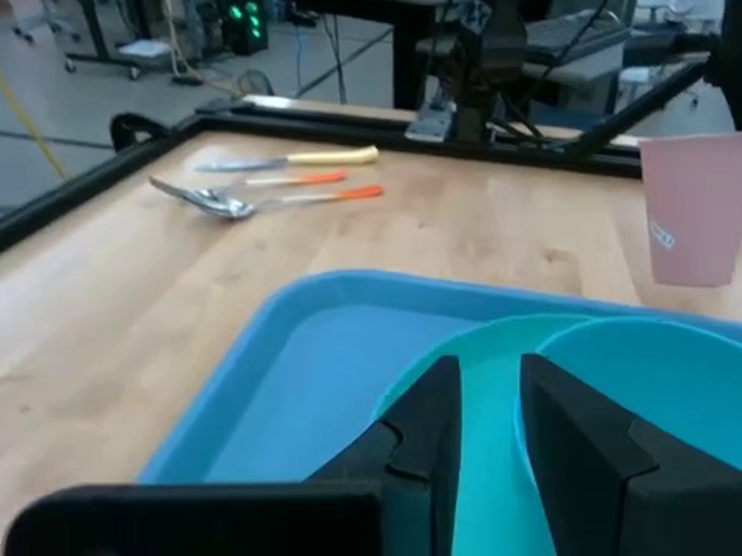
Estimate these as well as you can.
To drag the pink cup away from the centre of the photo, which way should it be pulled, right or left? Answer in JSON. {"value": "right"}
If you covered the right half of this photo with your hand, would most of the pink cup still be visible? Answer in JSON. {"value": "no"}
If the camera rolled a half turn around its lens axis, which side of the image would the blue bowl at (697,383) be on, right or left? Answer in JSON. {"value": "left"}
